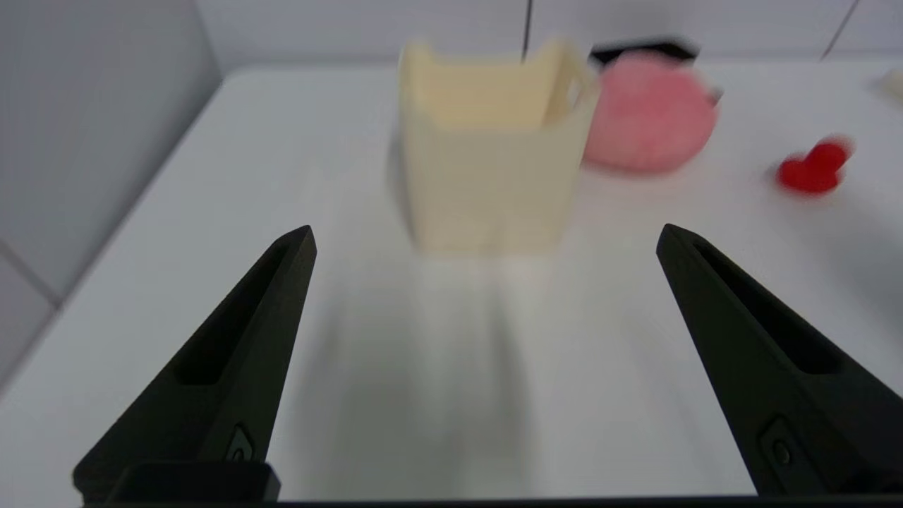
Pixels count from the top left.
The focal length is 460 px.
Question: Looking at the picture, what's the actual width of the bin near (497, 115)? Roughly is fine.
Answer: about 110mm

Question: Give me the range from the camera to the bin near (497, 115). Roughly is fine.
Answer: about 348mm

